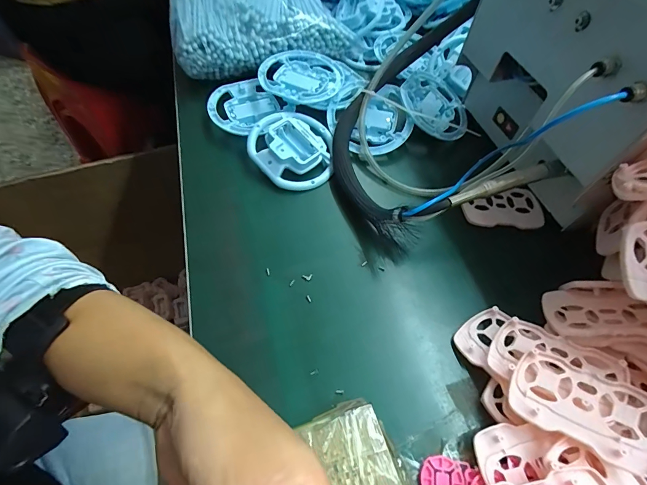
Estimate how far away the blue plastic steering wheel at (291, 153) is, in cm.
40.1
